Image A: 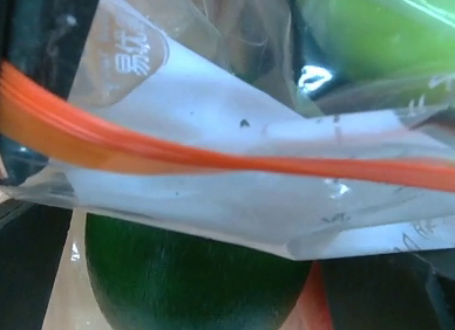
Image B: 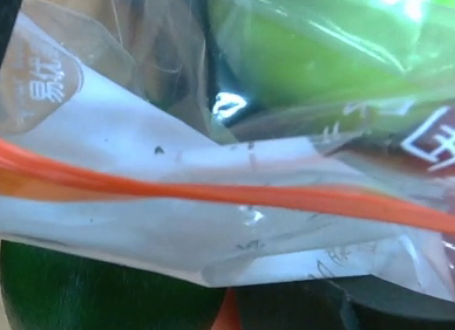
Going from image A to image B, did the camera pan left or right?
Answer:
right
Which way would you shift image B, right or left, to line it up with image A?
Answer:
right
